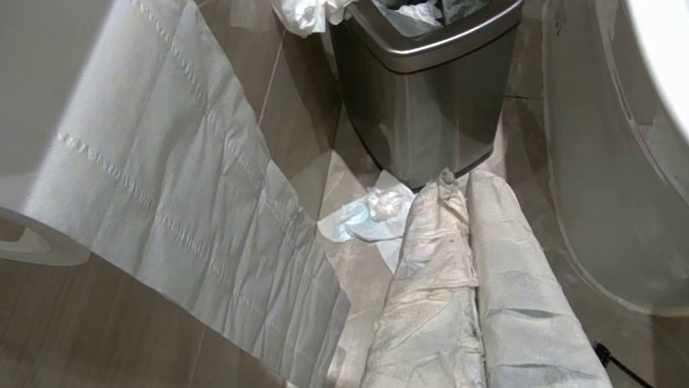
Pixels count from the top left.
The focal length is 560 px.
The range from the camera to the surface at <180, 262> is 23.7 centimeters.
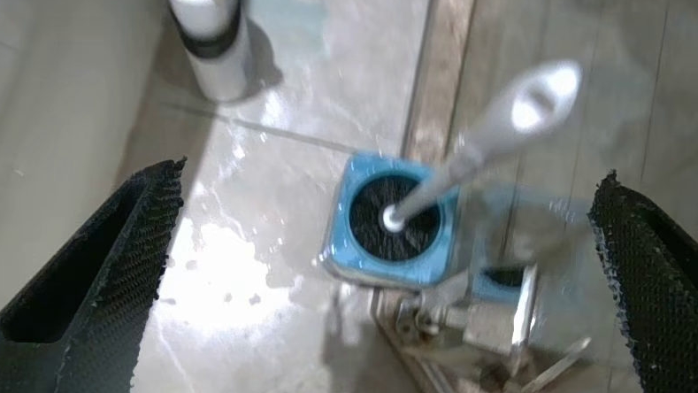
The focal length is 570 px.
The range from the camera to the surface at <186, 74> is 66.0 centimeters.
